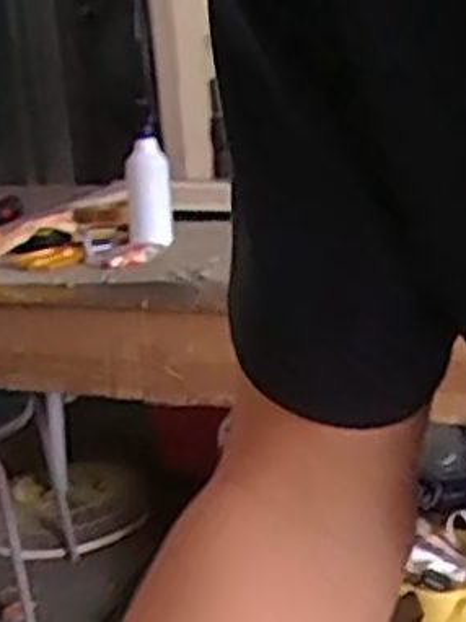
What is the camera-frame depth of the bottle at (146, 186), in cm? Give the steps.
Edges: (145, 126), (154, 246)
Actual span across the view ≈ 19.8 cm
Span in pixels = √((154 - 145)² + (246 - 126)²) = 120 px
Focal length ≈ 970 px
Depth = focal length · actual span / span in pixels = 970 · 19.8 / 120 = 160.1 cm
